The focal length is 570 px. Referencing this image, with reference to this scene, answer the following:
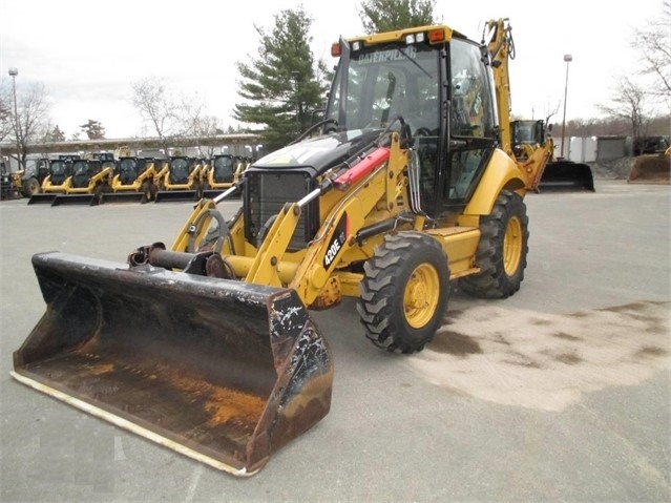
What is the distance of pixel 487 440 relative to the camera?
3.35 meters

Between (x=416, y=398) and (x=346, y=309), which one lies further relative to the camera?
(x=346, y=309)

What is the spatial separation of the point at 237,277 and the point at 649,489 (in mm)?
3015

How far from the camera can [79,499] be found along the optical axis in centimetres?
289

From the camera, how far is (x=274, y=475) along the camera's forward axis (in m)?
3.04

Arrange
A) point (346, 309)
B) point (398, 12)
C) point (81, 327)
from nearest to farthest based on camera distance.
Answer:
1. point (81, 327)
2. point (346, 309)
3. point (398, 12)

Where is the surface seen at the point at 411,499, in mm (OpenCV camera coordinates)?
(377, 1236, 2824)

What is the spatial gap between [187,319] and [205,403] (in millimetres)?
683

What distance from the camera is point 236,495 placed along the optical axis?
2.87 m

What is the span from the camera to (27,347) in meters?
4.37

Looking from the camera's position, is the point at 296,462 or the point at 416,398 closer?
the point at 296,462

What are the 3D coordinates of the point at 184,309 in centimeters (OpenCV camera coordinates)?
(-106, 41, 398)

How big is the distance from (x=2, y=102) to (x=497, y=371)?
40132mm

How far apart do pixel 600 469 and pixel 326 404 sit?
61.1 inches

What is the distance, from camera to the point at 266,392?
3.58m

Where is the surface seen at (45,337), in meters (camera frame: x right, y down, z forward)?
(-2.27, 0.67, 4.43)

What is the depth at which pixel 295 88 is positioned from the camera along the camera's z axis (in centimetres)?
2888

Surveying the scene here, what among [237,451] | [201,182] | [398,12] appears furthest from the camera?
[398,12]

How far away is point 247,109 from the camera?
3055 centimetres

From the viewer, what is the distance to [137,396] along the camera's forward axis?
373 centimetres

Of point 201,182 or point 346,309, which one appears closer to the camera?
point 346,309

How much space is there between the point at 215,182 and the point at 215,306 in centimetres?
1988

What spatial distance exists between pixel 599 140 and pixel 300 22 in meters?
19.8
